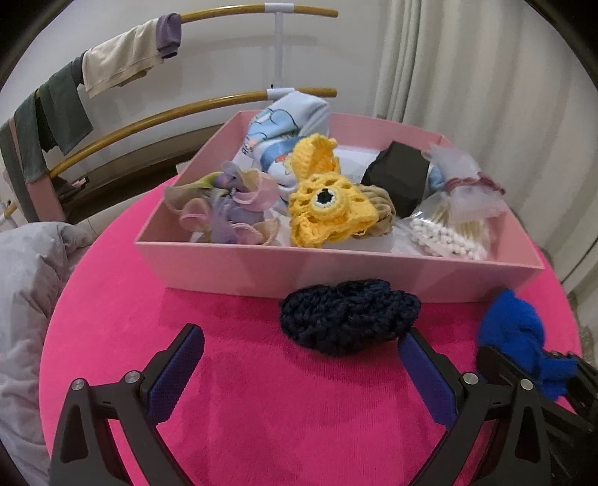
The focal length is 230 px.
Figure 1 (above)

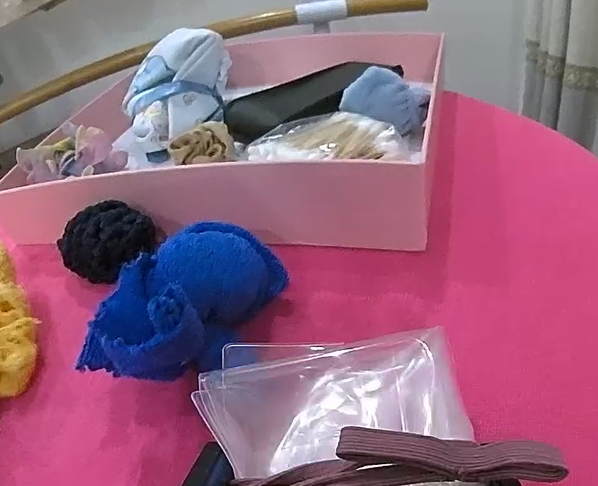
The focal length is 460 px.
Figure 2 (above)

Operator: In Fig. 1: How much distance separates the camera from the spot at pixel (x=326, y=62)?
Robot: About 97.3 centimeters from the camera.
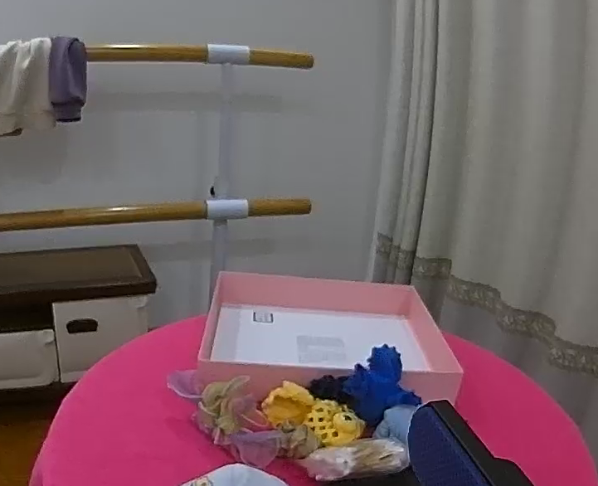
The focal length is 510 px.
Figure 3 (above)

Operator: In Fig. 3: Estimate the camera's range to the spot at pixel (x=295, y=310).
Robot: 81.7 centimeters, roughly.
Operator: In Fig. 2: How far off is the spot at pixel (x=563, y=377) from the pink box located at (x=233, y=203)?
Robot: Best guess: 16.1 centimeters.
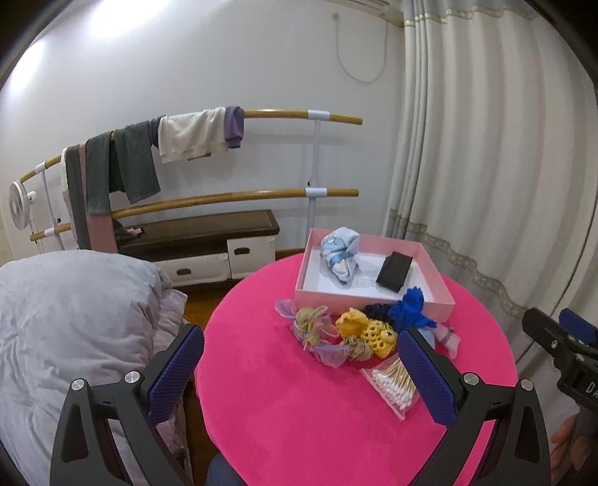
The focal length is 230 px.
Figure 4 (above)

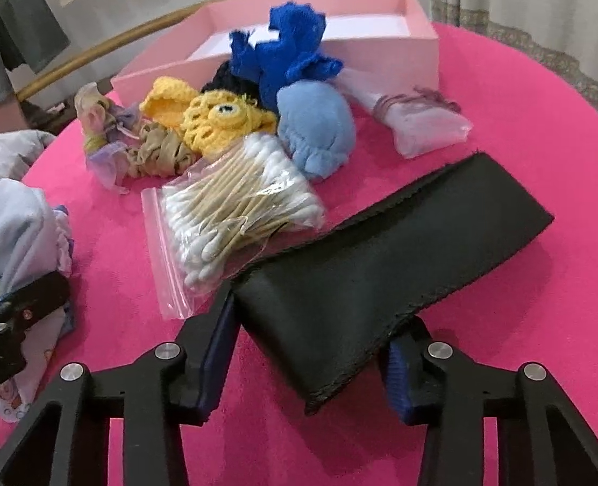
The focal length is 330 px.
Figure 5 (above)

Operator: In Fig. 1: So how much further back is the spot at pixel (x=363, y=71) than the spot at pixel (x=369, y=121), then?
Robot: Roughly 85.6 centimeters.
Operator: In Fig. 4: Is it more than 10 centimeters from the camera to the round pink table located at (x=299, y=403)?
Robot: yes
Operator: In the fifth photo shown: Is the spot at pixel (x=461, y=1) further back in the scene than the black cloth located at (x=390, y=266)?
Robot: yes
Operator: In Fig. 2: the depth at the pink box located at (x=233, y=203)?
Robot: It's about 21.8 centimeters away.
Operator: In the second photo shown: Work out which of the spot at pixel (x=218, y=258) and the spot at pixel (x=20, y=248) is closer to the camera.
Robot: The spot at pixel (x=218, y=258) is in front.
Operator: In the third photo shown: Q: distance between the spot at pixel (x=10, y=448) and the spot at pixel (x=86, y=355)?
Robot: 42.9 centimeters or so.
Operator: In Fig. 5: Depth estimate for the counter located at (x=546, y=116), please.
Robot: About 18.5 centimeters.
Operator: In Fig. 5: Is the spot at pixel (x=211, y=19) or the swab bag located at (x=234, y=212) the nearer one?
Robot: It looks like the swab bag located at (x=234, y=212) is nearer.
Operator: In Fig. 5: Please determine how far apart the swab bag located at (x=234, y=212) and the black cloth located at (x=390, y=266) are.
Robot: About 7.4 centimeters apart.
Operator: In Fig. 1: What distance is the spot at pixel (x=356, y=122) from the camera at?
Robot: Close to 20.6 centimeters.
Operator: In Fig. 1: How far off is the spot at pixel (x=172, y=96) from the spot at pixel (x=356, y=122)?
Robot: About 118.8 centimeters apart.
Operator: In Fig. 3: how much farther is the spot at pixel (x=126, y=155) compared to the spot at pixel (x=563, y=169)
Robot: It's 47.5 centimeters deeper.
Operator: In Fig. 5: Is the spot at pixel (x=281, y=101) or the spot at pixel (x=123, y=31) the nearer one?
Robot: That would be the spot at pixel (x=281, y=101).
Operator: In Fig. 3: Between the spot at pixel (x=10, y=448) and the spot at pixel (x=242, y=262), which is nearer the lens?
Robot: Should be the spot at pixel (x=10, y=448).
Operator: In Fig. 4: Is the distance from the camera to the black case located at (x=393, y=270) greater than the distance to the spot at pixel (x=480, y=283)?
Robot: no
